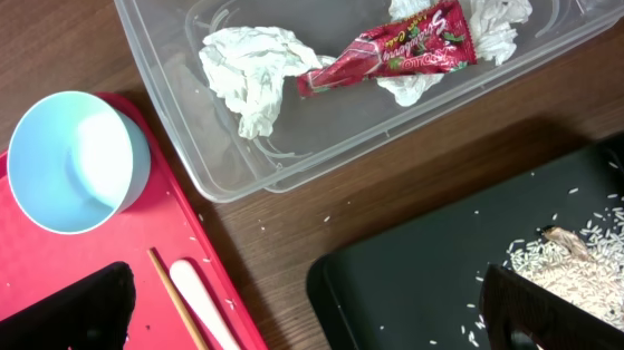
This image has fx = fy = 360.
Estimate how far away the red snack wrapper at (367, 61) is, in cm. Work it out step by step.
True size ≈ 13.2 cm
Opposite edges: (299, 84), (467, 28)
Apparent size = √((467 − 299)² + (84 − 28)²) = 177 px
Depth = focal length × true size / apparent size = 360 × 13.2 / 177 = 26.8 cm
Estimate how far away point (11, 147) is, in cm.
30.5
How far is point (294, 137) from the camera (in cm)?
31.4
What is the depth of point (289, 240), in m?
0.314
